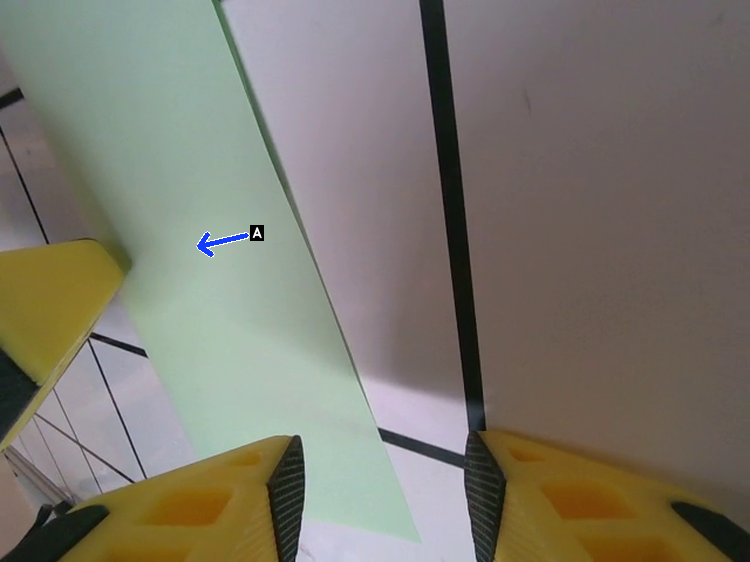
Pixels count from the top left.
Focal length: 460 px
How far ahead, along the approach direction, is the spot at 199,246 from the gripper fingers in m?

about 0.05 m

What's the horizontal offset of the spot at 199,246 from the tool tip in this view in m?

left 0.05 m

